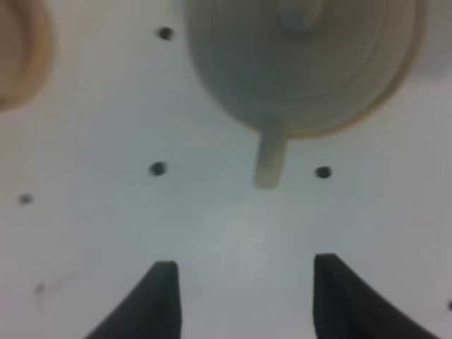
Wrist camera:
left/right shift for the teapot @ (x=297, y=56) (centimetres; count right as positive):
+3.2
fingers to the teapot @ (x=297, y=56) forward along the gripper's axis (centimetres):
11.9
